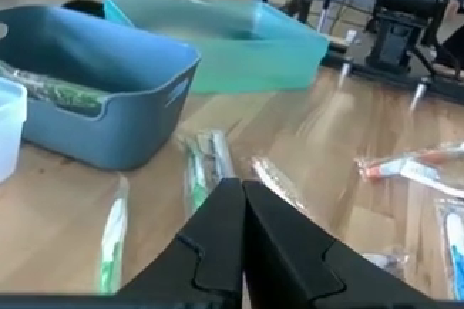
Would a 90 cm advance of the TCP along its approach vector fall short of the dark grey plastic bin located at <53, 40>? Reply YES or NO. NO
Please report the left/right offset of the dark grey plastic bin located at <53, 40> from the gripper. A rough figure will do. 7 in to the left
